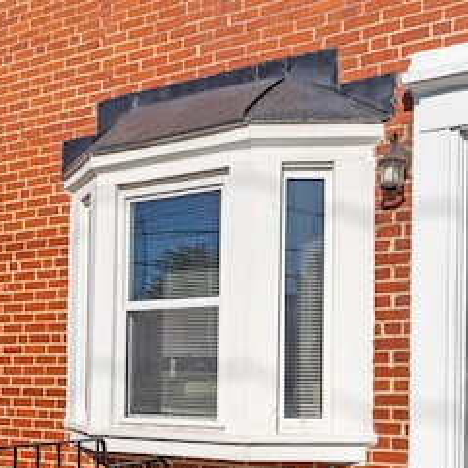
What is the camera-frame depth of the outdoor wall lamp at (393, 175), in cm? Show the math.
Edge pixels: (397, 132), (386, 209)
Real span across the view: about 38.3 cm
Span in the image = sqrt((397 - 386)^2 + (209 - 132)^2) = 78 px
Focal length: about 810 px
Depth = focal length * real span / span in the image = 810 * 38.3 / 78 = 397.7 cm
